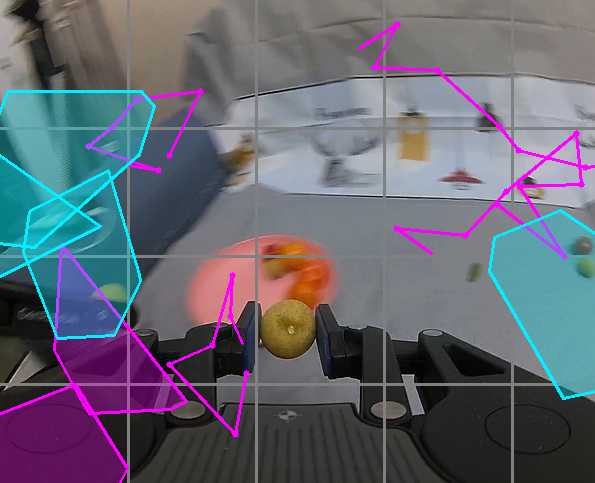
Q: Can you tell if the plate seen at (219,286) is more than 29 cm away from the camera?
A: Yep
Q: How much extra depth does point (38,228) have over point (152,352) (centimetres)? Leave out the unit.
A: 30.7
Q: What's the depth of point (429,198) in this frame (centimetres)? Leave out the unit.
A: 56.1
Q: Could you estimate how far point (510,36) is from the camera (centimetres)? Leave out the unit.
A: 51.6
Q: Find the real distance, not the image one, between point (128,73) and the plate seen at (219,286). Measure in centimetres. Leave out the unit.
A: 97.5
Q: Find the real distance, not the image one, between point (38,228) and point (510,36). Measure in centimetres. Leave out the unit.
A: 93.4
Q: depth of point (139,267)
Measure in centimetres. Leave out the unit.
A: 48.7
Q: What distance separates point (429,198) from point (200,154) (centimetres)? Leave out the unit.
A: 45.2
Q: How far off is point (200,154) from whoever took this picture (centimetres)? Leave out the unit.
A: 66.1
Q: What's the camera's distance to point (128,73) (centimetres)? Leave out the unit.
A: 100.0
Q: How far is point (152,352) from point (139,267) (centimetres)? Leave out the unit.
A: 45.2
